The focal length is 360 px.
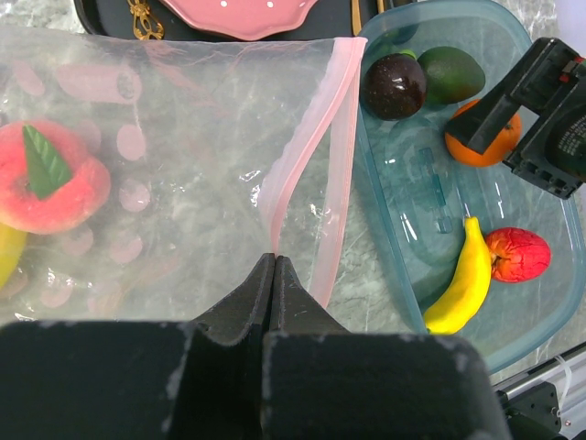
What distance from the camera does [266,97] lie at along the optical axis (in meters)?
0.355

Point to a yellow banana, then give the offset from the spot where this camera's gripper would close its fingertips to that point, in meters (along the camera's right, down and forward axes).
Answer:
(458,285), offset (0.191, 0.053, 0.248)

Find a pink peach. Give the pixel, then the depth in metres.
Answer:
(50, 179), 0.249 metres

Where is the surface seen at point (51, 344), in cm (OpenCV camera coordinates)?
(-2.2, 1.1, 3.2)

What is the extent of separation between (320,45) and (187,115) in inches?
6.34

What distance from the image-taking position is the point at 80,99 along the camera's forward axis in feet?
0.968

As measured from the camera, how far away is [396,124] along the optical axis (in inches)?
16.17

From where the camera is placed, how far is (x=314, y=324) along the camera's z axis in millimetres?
79

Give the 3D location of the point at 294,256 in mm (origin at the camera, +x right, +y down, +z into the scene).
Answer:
(3, 34, 362)

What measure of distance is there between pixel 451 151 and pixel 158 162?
323mm

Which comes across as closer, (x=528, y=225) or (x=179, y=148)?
(x=179, y=148)

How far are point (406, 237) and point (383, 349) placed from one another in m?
0.400

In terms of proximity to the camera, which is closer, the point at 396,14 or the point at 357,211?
the point at 396,14

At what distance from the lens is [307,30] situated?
1.212ft

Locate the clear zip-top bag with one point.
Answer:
(184, 156)

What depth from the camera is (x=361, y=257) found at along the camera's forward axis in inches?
15.35

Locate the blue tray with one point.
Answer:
(384, 240)

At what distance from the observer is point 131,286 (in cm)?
30.6

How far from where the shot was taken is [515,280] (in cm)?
41.2

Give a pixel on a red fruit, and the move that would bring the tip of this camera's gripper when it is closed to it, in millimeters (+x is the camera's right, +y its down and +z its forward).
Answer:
(517, 256), offset (261, 20, 250)

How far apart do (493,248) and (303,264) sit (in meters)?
0.230

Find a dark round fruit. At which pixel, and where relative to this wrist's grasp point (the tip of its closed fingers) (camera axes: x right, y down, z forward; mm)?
(396,84), offset (107, -150, 195)

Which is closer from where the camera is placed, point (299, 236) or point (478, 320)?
point (299, 236)
